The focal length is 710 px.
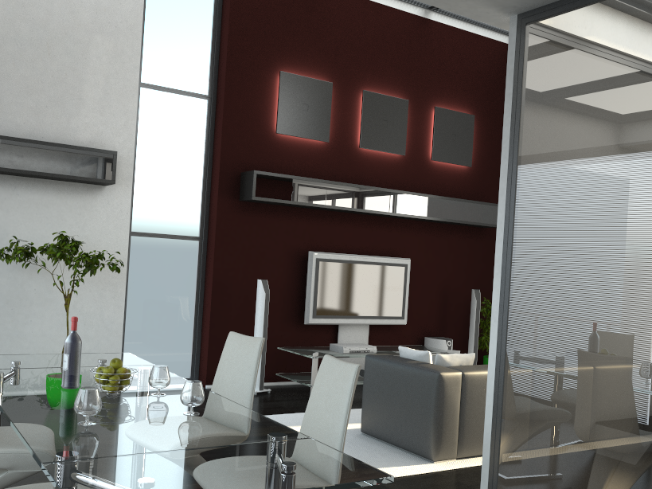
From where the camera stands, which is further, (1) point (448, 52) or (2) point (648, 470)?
(1) point (448, 52)

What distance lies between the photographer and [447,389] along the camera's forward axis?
502cm

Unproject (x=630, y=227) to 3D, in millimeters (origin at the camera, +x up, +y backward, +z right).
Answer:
(72, -2975, 1287)

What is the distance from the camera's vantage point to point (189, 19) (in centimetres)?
741

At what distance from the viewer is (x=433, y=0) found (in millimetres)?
3486

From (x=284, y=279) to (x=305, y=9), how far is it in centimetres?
301

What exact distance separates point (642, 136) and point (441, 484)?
261cm

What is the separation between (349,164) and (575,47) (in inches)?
199

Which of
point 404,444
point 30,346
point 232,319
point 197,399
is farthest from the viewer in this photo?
point 232,319

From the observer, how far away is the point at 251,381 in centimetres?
370

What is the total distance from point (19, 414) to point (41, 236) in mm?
4103

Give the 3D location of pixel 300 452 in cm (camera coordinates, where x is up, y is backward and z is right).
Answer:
(-71, -238, -9)

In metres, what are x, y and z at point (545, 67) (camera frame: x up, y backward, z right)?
(0.86, -3.43, 1.06)

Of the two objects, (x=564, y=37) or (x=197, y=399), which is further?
(x=564, y=37)

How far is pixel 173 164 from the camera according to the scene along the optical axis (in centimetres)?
734

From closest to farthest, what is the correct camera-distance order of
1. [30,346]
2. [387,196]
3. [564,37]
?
[564,37]
[30,346]
[387,196]

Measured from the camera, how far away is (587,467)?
10.0ft

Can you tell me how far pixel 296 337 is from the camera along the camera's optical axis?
7902 mm

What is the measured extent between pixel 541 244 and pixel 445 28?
20.7ft

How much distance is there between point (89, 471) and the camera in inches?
80.1

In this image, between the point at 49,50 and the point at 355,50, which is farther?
the point at 355,50

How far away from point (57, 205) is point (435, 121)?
466 centimetres

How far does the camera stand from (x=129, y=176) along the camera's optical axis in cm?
687
